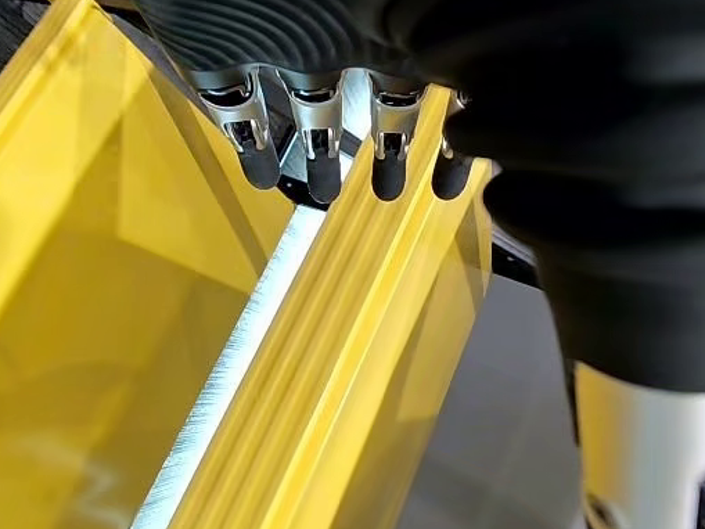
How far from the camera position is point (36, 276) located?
1.415 feet

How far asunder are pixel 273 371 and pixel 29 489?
47.0 centimetres

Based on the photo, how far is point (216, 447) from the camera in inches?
7.97

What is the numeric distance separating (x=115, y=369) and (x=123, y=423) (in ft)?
0.308

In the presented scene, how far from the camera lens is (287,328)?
21.8 cm

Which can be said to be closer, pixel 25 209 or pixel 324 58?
pixel 324 58

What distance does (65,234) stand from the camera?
1.466 feet

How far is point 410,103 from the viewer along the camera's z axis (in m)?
0.138

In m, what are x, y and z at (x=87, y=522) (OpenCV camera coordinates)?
(-0.359, 0.351, 0.581)

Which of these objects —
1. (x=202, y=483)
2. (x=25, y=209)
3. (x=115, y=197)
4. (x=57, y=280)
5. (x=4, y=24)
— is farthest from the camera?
(x=4, y=24)

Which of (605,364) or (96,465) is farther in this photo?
(96,465)

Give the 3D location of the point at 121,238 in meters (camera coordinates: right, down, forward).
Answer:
(-0.272, -0.030, 0.509)

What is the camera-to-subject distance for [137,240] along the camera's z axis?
531mm

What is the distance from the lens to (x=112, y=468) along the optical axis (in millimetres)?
598

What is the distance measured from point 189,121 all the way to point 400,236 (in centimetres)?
43.0

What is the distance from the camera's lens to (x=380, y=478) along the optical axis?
0.392 metres

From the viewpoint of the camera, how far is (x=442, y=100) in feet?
0.852

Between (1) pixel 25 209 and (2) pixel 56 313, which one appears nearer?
(1) pixel 25 209

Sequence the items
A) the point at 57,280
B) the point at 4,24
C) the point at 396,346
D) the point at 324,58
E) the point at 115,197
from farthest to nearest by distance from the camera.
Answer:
the point at 4,24
the point at 115,197
the point at 57,280
the point at 396,346
the point at 324,58

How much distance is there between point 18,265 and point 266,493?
14.65 inches

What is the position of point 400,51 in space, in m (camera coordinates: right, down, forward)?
(0.008, -0.037, 0.077)

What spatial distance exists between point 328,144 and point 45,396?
0.495 metres

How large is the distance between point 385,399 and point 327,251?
138 millimetres
